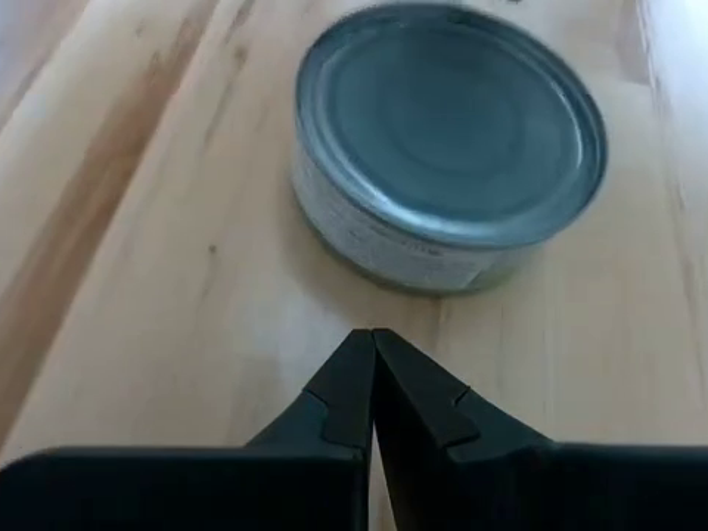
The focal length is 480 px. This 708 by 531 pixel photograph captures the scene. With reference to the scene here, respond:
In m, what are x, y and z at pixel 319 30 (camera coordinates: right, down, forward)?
(-0.014, -0.091, 0.185)

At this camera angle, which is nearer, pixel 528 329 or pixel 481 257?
pixel 481 257

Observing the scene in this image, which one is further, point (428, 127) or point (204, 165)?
point (204, 165)

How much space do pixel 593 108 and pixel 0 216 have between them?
0.554 ft

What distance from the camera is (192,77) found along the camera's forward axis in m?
0.164

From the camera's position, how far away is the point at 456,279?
13.0 cm

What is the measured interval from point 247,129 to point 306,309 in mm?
66

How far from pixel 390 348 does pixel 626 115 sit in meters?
0.156

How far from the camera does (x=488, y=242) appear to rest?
0.381 feet

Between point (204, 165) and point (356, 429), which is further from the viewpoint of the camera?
point (204, 165)

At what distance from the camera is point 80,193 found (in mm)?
136

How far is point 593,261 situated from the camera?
15.5cm

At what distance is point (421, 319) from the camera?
13.6cm

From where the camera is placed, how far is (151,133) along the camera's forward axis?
15.0 centimetres

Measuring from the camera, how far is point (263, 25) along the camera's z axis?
0.181m

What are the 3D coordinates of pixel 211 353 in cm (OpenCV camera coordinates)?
(-3.7, 2.3, 12.2)

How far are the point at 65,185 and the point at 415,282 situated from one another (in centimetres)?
10.6

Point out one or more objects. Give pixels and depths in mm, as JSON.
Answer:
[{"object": "tin", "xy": [450, 140], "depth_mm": 126}]
